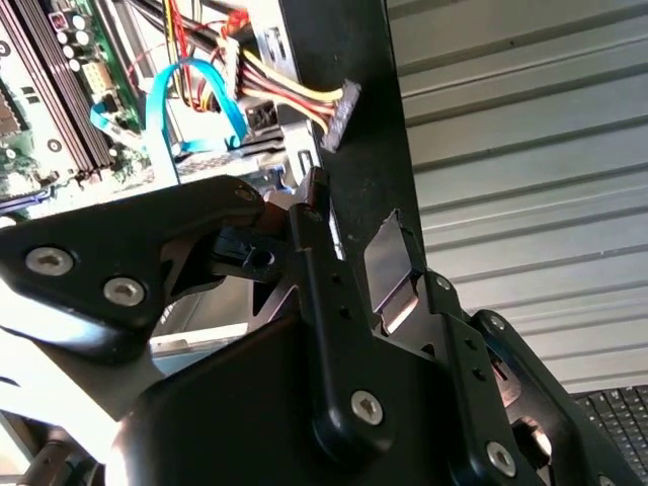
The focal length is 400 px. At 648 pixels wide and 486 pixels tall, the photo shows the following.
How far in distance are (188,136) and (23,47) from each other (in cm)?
12.9

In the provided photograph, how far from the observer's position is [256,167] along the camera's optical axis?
195 millimetres

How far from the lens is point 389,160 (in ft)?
0.53

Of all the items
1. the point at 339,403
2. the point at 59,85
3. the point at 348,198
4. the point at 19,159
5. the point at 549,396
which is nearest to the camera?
the point at 339,403

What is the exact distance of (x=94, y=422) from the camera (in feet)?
0.20

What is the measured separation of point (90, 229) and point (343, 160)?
106mm

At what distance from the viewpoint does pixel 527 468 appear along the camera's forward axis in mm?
70

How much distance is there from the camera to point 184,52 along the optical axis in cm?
24.6

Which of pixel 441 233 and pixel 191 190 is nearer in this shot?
pixel 191 190

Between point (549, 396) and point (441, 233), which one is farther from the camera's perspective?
point (441, 233)

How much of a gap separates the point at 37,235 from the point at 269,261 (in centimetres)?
5.7

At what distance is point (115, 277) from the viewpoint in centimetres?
7.0

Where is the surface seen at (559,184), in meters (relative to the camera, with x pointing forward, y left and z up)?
(0.343, -0.204, 0.049)

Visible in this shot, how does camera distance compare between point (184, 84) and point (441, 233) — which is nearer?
point (184, 84)

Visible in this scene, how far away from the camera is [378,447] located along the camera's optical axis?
0.201 ft

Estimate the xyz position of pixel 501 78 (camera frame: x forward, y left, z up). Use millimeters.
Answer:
(307, -139, 126)

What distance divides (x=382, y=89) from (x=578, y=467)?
0.416 ft

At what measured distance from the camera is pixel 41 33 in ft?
0.94

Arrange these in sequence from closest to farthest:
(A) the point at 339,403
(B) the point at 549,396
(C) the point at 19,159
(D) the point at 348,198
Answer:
1. (A) the point at 339,403
2. (B) the point at 549,396
3. (D) the point at 348,198
4. (C) the point at 19,159

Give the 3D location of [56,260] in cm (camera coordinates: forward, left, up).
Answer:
(6.8, 4.6, -0.3)

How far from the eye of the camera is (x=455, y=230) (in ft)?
1.21

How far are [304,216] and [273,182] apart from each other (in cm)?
8.4

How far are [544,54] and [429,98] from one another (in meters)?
0.09
